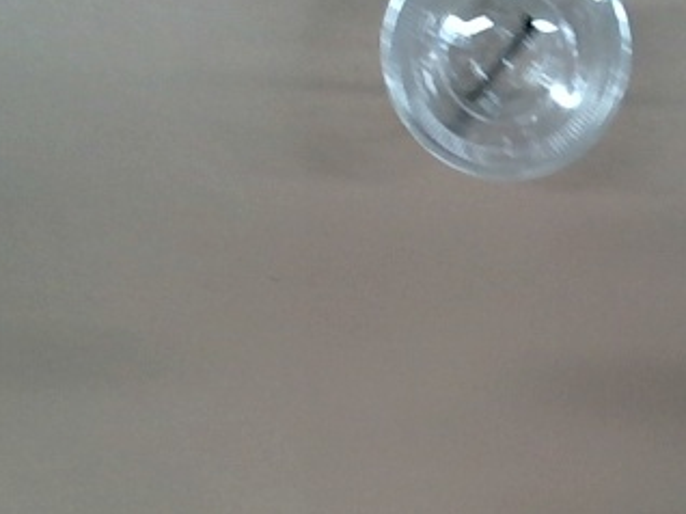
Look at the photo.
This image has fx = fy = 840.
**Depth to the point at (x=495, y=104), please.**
0.351m

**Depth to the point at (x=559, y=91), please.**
0.344m

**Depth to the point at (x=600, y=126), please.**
0.343m

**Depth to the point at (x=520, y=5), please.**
0.337m

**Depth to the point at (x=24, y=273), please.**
0.543m

